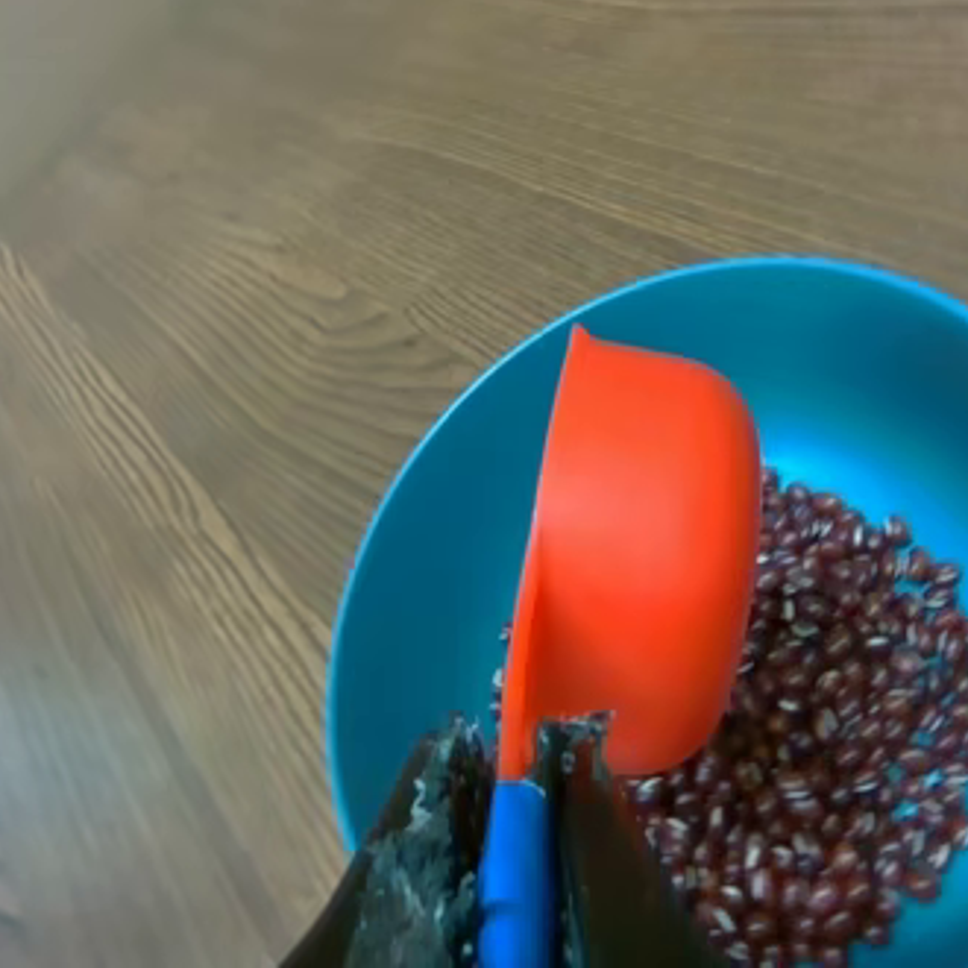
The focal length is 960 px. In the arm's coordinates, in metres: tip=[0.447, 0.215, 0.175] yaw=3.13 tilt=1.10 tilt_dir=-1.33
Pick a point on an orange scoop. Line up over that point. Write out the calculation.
Orange scoop: pixel (643, 526)
Going straight down, the gripper lands at: (814, 943)
Offset right in the picture ≈ 0.011 m, ignoring height (the point only appears left of the landing spot because of the viewpoint)
Offset up in the picture ≈ 0.031 m
Picture right, in the arm's axes = (cos(yaw), sin(yaw)) = (cos(3.13), sin(3.13)) = (-1.000, 0.012)
Picture up, in the arm's axes = (-sin(yaw), cos(yaw)) = (-0.012, -1.000)
Move = offset right * picture right + offset up * picture up = 0.011 * (-1.000, 0.012) + 0.031 * (-0.012, -1.000) = (-0.011, -0.031) m
Goal = tip + move = (0.447, 0.215) + (-0.011, -0.031) = (0.436, 0.184) m
Distance to move = sqrt((-0.011)^2 + (-0.031)^2) = 0.033 m
Lined up before the move (within 0.02 m)? 0.033 >= 0.02, so no
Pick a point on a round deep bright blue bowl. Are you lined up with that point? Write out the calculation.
Round deep bright blue bowl: pixel (910, 409)
Going straight down, the gripper lands at: (814, 943)
Offset right in the picture ≈ 0.043 m
Offset up in the picture ≈ 0.109 m
Picture right, in the arm's axes = (cos(yaw), sin(yaw)) = (cos(3.13), sin(3.13)) = (-1.000, 0.012)
Picture up, in the arm's axes = (-sin(yaw), cos(yaw)) = (-0.012, -1.000)
Move = offset right * picture right + offset up * picture up = 0.043 * (-1.000, 0.012) + 0.109 * (-0.012, -1.000) = (-0.044, -0.108) m
Goal = tip + move = (0.447, 0.215) + (-0.044, -0.108) = (0.403, 0.107) m
Distance to move = sqrt((-0.044)^2 + (-0.108)^2) = 0.117 m
Lined up (within 0.02 m)? 0.117 >= 0.02, so no
